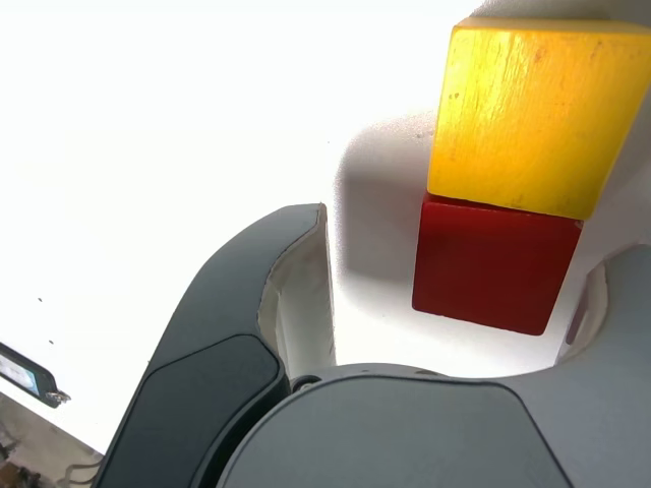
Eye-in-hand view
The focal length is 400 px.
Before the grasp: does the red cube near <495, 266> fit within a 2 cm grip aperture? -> No
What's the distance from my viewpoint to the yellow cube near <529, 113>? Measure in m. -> 0.090 m
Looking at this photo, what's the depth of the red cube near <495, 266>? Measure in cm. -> 11.1 cm
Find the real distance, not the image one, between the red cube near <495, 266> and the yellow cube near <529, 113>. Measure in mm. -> 42 mm
